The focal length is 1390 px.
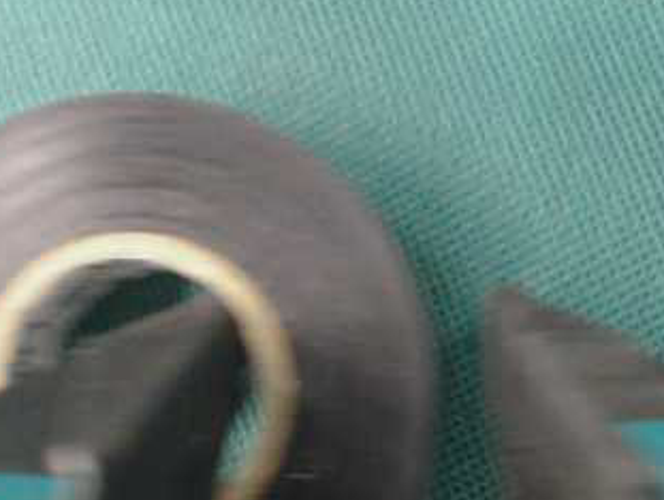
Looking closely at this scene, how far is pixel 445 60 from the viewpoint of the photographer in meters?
0.18

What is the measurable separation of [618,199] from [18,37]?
0.272 ft

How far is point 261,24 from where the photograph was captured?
18.6cm

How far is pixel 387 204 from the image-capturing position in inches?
7.10

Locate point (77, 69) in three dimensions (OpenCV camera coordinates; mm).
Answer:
(-34, -24, 188)

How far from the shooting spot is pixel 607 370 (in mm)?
116

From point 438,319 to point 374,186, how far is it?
0.02m

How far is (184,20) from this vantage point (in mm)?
188

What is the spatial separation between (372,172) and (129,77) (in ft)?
0.12

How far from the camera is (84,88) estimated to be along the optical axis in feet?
0.61

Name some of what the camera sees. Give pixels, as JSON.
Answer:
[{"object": "black roll", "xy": [349, 368]}]

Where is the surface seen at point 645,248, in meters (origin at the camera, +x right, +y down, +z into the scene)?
(0.040, 0.000, 0.175)

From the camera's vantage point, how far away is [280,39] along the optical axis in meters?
0.18

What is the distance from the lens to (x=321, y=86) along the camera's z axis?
0.603 ft
